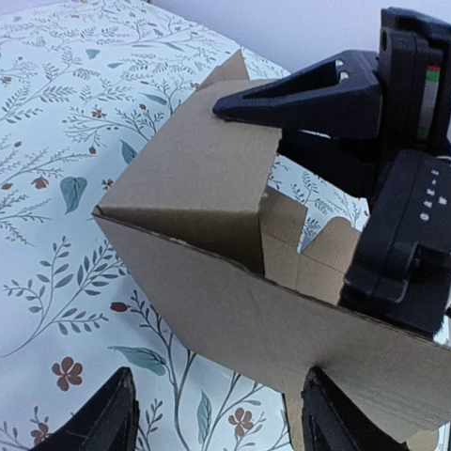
TCP delta to the floral cloth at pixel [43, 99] = left 0.163 m; up 0.083 m; forward 0.213 m
end effector tip to the box at pixel [204, 235] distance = 0.049 m
